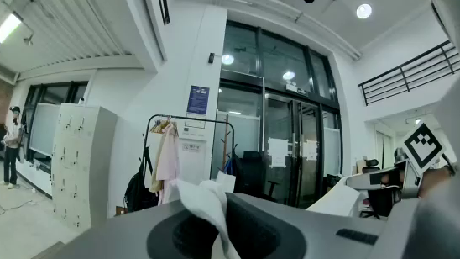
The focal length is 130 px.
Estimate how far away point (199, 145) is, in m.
1.859
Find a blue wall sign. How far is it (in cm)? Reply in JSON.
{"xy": [197, 100], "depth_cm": 191.9}
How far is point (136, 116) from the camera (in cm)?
173.9
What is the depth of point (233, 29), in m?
2.874
